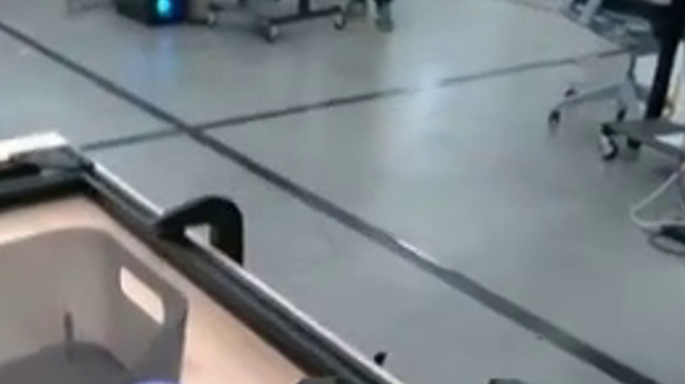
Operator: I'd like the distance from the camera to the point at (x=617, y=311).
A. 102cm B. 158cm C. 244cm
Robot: C
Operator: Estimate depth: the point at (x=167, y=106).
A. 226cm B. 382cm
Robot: B
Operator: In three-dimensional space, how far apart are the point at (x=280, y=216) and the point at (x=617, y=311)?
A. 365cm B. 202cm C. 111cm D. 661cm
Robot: C
